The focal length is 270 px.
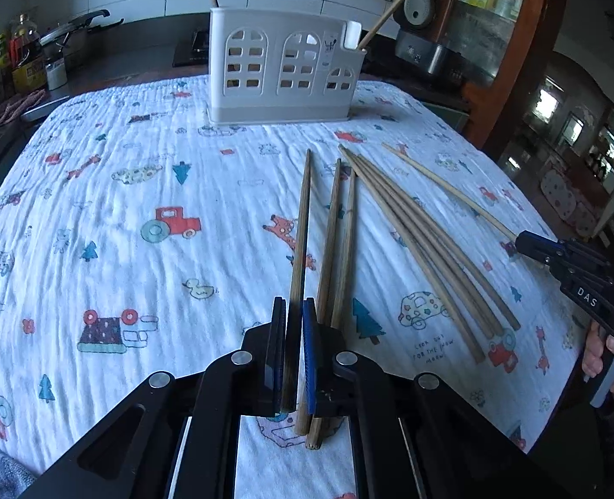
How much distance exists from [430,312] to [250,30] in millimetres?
304

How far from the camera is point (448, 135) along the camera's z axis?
42.7 cm

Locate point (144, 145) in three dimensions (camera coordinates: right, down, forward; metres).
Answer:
(-0.174, -0.111, 0.232)

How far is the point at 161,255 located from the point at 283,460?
145mm

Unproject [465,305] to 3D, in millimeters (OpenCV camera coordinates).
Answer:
(126, 45, 182)

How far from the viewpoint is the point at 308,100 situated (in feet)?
0.960

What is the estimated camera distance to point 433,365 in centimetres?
14.8

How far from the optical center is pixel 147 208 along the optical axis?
18.1 cm

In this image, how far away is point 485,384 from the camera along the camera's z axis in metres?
0.142

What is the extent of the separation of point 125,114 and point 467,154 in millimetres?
542

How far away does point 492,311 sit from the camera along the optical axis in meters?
0.179

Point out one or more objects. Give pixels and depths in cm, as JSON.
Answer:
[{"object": "white holder", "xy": [284, 67], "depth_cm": 24.6}]

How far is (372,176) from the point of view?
25.0cm

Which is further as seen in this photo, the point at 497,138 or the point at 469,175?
the point at 497,138

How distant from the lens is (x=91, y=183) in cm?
18.5

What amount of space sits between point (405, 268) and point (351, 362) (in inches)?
5.40

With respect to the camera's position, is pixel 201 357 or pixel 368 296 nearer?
pixel 201 357

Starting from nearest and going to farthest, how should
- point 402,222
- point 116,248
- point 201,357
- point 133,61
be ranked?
point 201,357 → point 116,248 → point 402,222 → point 133,61
